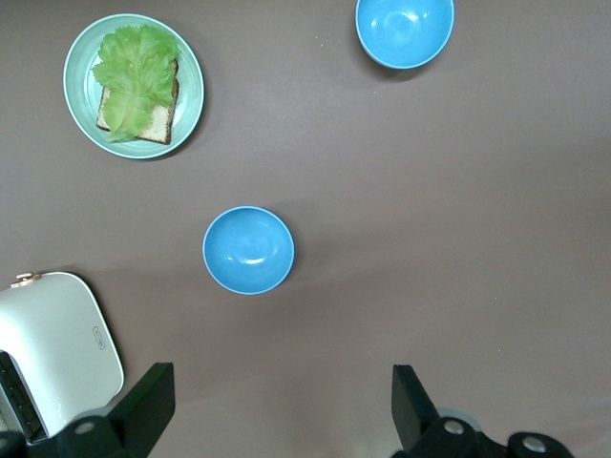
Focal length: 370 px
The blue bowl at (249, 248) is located 44 cm from the end effector's fingertips.
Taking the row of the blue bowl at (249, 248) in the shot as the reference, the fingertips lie below it.
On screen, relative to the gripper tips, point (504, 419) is lower.
